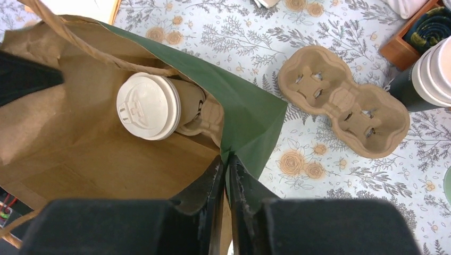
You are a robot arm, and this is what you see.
**In the approach direction, what's the distance between the fingertips and the bag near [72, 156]? No need to be exact.**
roughly 5 cm

**Left/right offset of the bag with respect to the end effector? No need to be exact.**
left by 17 cm

